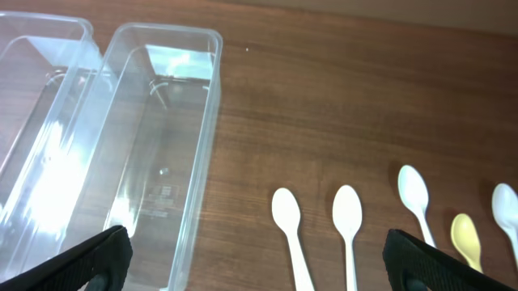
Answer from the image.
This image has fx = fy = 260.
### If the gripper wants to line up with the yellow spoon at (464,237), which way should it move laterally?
right

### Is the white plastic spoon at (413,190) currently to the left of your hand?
no

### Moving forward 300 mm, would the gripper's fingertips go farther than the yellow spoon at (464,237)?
yes

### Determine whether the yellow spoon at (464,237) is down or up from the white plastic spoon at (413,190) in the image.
down

